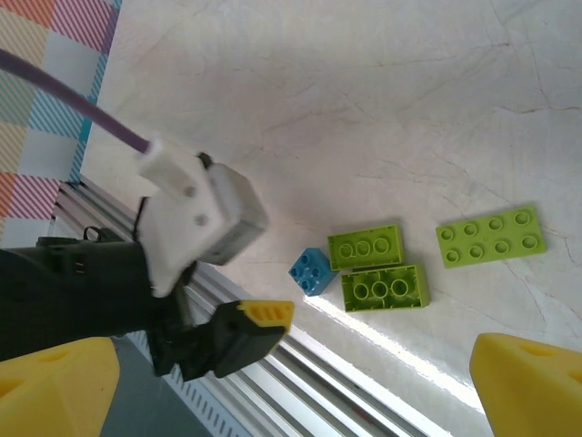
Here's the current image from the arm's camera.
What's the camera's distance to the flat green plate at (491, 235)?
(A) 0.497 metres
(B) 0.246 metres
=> B
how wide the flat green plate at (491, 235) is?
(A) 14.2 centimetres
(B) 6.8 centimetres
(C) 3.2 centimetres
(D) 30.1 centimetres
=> C
